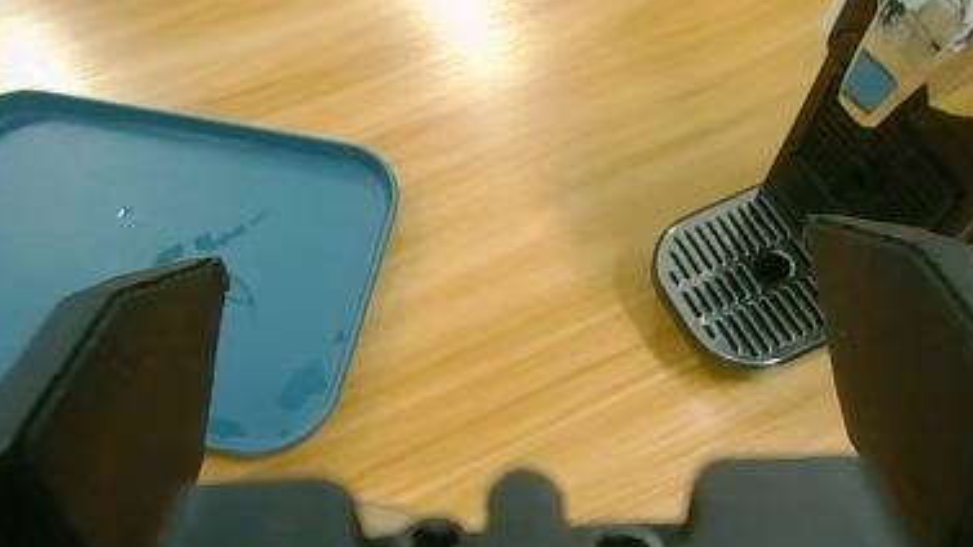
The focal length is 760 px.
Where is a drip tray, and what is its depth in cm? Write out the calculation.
Position in the image: (731, 267)
Edge pixels: (707, 207), (774, 363)
Span in the image = √((774 - 707)² + (363 - 207)²) = 170 px
Physical span ≈ 8.1 cm
Depth = focal length × physical span / span in the image = 760 × 8.1 / 170 = 36.2 cm
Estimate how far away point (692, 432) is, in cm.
34.5
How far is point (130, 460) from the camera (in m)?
0.09
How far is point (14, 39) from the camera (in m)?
0.44
